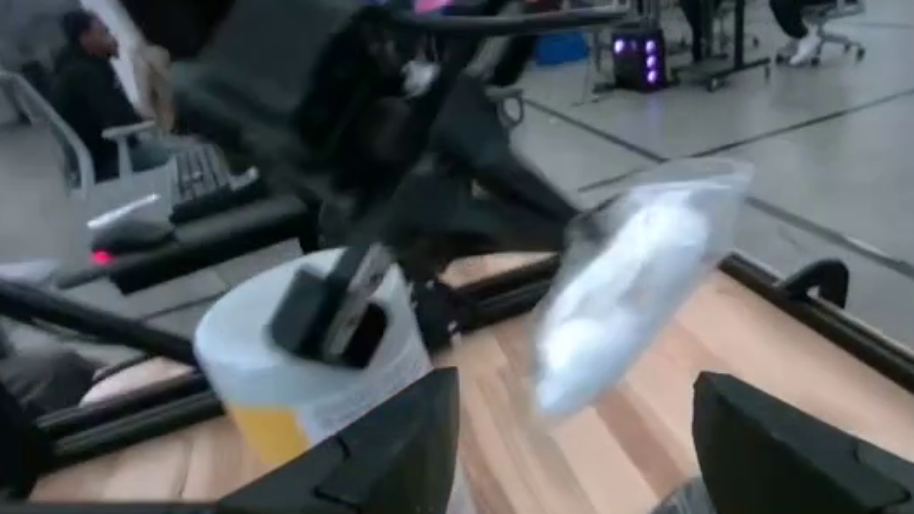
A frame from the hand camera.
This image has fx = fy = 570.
- TCP approach offset of the white packet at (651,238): 7.7 centimetres
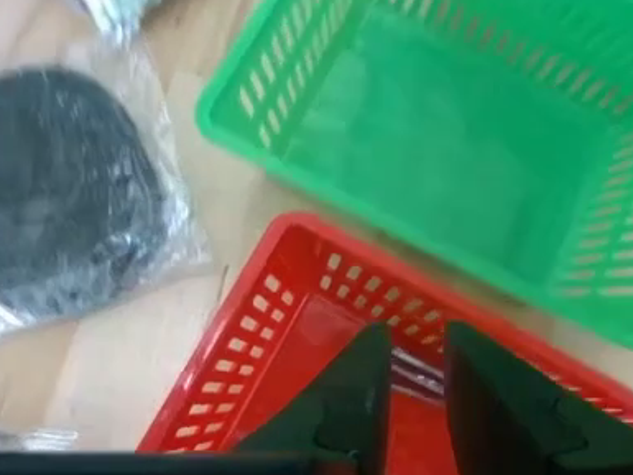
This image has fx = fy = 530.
- TCP approach offset of the dark disc at (48,189): 9.1 centimetres
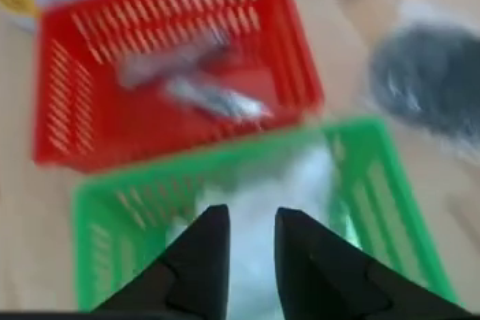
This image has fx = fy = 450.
- TCP approach offset of the dark grey disc at (457,84): 16.1 centimetres
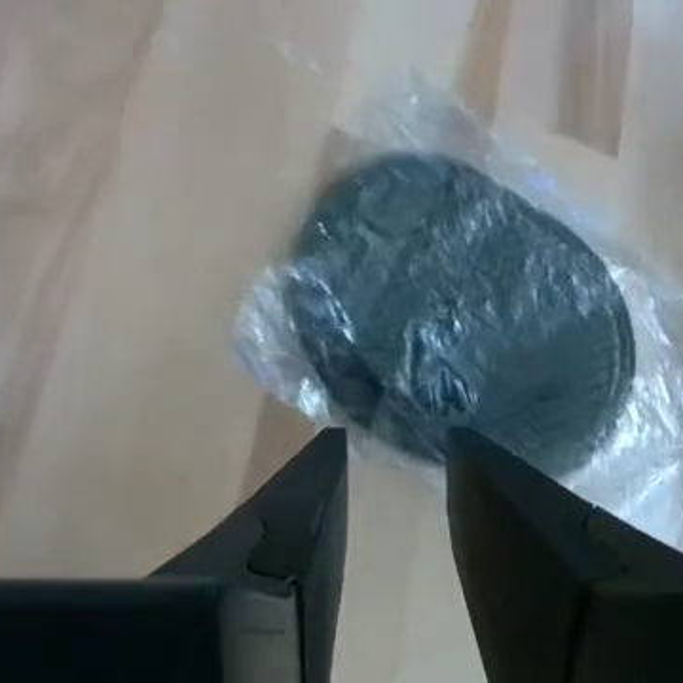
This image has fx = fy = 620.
- TCP approach offset of the dark disc: 4.7 centimetres
